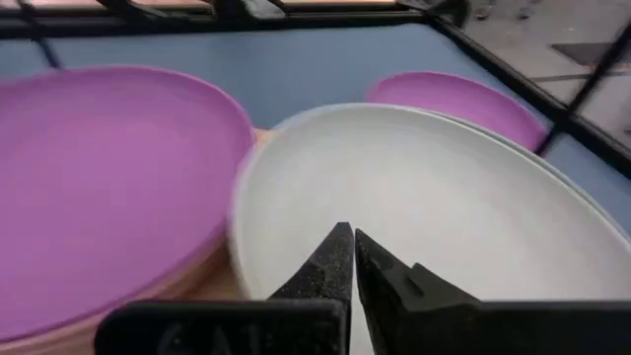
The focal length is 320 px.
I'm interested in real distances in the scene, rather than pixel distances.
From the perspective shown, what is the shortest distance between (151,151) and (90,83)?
72 mm

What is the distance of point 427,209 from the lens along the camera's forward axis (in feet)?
0.66

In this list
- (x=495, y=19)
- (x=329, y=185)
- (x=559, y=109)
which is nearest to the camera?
(x=329, y=185)

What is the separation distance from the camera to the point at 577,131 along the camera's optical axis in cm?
37.7

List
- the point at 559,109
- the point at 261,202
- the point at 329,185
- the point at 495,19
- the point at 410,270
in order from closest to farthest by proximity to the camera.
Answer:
the point at 410,270
the point at 261,202
the point at 329,185
the point at 559,109
the point at 495,19

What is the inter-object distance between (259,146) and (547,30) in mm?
3904

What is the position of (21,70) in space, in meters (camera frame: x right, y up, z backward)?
(-0.350, 0.128, -0.374)

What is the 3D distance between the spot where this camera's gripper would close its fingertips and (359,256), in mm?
22

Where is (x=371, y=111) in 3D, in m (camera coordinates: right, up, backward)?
(0.035, 0.045, -0.215)

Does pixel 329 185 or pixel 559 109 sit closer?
pixel 329 185

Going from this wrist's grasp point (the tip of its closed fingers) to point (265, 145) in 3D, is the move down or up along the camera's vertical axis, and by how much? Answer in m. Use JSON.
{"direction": "up", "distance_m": 0.036}

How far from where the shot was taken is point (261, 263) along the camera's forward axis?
0.471 ft

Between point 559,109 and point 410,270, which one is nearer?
point 410,270

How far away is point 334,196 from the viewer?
19.1cm

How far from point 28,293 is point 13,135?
0.11m

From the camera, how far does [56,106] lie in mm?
205

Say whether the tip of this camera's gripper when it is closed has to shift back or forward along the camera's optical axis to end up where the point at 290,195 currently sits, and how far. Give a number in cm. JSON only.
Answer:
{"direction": "forward", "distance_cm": 6.5}

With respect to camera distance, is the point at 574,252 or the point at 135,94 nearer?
the point at 574,252

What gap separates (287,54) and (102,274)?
0.39m

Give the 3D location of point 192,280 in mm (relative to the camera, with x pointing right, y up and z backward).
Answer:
(-62, -50, -157)

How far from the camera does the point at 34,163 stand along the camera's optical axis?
0.18 meters

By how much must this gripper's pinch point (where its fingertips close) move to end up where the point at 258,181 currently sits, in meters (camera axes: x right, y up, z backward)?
(-0.040, 0.017, -0.049)

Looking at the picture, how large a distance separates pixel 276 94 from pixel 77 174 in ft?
0.79

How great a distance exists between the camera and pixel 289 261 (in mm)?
154

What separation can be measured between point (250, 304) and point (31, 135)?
231 mm

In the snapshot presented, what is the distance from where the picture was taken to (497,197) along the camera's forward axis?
203mm

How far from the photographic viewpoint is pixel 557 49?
2736 mm
